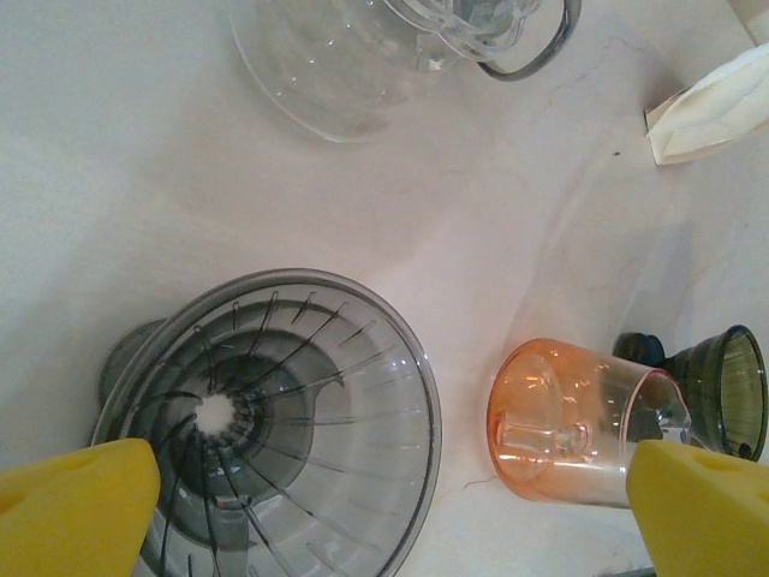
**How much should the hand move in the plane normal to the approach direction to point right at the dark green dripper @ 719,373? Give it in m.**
0.228 m right / 0.121 m down

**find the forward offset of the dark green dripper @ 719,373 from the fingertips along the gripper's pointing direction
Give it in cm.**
19.9 cm

